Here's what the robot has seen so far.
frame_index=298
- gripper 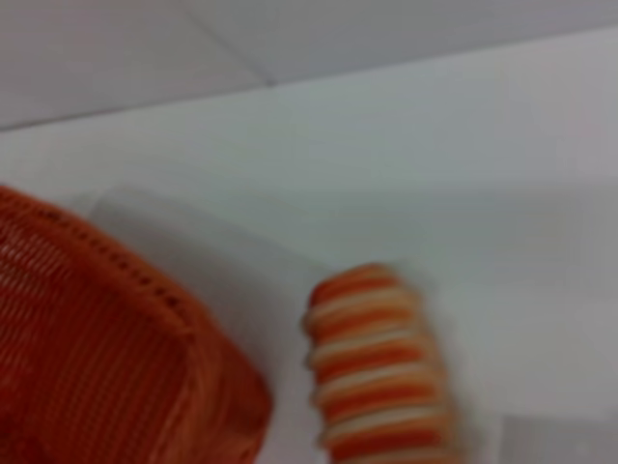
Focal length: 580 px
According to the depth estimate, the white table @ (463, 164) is 0.319 metres from the camera.
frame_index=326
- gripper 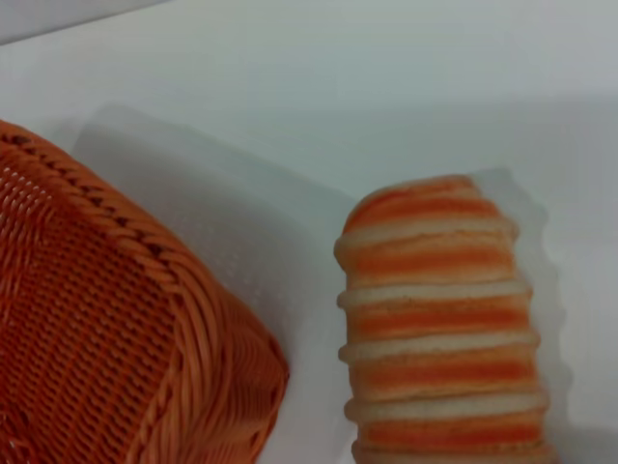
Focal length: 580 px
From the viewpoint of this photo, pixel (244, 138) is 0.323 metres away.
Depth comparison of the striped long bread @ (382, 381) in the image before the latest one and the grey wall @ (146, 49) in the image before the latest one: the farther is the grey wall.
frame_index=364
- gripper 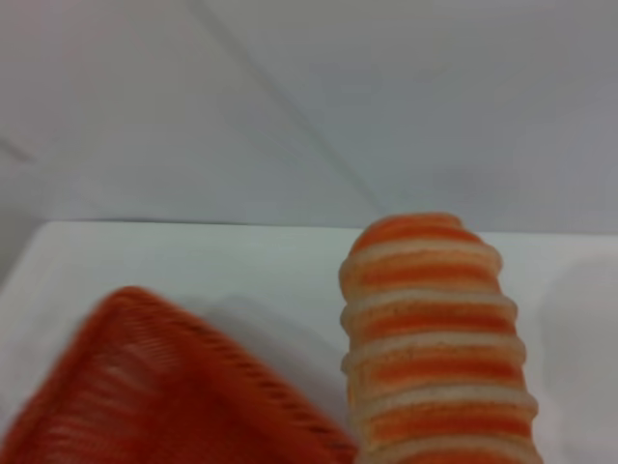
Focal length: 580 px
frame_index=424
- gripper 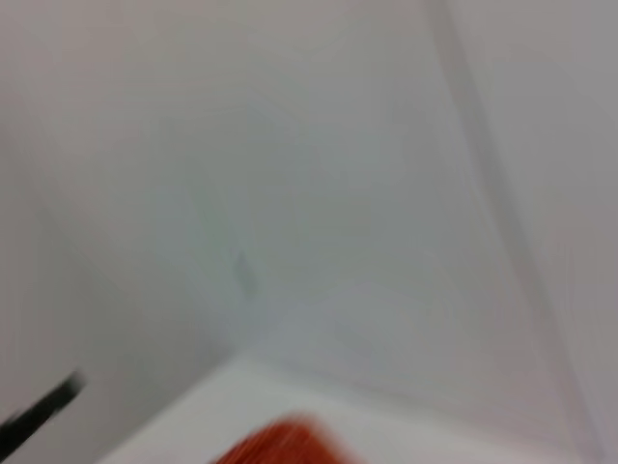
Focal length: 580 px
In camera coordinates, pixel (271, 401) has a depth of 0.656 metres.
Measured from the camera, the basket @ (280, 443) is 0.445 metres away.
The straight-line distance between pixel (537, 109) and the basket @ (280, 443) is 0.299 metres.
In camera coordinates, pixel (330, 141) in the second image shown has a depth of 0.288 metres.
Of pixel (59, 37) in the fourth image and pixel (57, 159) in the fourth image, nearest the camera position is pixel (59, 37) in the fourth image.
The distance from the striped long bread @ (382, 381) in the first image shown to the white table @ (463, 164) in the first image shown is 0.129 metres.
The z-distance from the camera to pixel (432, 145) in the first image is 0.332 metres.
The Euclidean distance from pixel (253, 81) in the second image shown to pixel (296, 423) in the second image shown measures 0.184 metres.
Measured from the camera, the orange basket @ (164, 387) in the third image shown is 0.461 metres away.
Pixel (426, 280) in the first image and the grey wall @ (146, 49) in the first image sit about 0.232 metres from each other.
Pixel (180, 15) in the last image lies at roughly 0.485 metres from the camera.
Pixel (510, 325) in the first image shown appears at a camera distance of 0.276 metres.
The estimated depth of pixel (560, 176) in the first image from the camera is 0.285 metres.
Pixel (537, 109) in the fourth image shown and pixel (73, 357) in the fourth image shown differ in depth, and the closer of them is pixel (537, 109) in the fourth image shown.
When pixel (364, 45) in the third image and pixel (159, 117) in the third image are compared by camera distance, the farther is pixel (159, 117) in the third image.
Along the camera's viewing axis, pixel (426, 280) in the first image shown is 0.304 metres out.
